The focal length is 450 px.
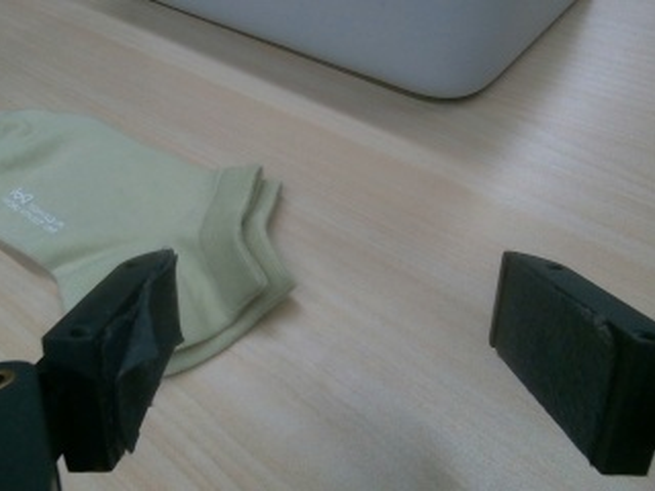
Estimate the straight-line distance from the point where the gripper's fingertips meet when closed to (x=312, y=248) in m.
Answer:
0.07

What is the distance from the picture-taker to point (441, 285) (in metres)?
0.17

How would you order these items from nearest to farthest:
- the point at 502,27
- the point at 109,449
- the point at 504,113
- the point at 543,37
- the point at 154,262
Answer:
1. the point at 109,449
2. the point at 154,262
3. the point at 502,27
4. the point at 504,113
5. the point at 543,37

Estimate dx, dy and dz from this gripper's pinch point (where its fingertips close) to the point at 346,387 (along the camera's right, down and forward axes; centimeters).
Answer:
(0.6, 4.0, 3.4)

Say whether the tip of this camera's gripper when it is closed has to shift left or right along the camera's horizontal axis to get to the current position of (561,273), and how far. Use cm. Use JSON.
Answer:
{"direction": "right", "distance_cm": 4.3}

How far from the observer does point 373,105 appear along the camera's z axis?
0.24 metres

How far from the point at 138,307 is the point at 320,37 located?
218 mm

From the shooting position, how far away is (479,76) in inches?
8.77

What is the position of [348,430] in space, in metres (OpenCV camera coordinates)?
(0.006, 0.057, 0.138)

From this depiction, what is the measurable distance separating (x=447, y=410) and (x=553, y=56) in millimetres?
226

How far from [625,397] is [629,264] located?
0.13 metres

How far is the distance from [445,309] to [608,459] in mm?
93

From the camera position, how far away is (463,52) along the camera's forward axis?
0.21 meters

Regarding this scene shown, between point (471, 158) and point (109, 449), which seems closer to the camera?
point (109, 449)

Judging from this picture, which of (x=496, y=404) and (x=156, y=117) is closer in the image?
(x=496, y=404)

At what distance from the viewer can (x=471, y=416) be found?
14.1cm

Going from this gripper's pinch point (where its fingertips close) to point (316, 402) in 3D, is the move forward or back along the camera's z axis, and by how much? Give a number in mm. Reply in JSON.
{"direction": "forward", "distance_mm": 31}

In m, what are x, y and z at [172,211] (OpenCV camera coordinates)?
(-0.069, -0.015, 0.195)

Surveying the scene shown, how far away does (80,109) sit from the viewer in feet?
0.81

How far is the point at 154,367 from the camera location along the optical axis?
0.08 meters

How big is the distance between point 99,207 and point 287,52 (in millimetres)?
155

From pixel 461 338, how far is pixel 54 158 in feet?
0.70

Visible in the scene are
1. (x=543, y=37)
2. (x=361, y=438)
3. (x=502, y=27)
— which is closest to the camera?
(x=361, y=438)

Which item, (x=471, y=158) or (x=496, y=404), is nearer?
(x=496, y=404)

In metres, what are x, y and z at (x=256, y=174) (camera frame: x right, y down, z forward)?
(-0.031, -0.030, 0.190)

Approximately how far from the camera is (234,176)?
0.19m

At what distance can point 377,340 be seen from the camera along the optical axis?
0.515ft
